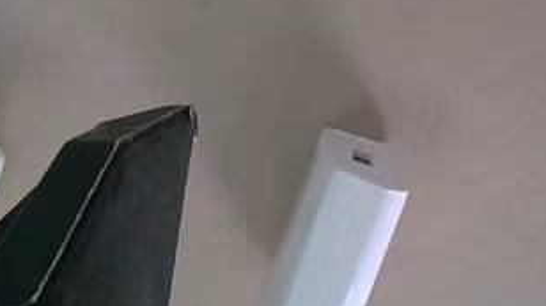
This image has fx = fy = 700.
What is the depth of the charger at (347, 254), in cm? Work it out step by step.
Physical size ≈ 2.4 cm
Edge pixels: (286, 232), (380, 267)
Size in pixels = √((380 - 286)² + (267 - 232)²) = 100 px
Distance from the camera = focal length · physical size / size in pixels = 700 · 2.4 / 100 = 16.8 cm
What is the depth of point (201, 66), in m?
0.196
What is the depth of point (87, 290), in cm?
6.6
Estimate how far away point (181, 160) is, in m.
0.102
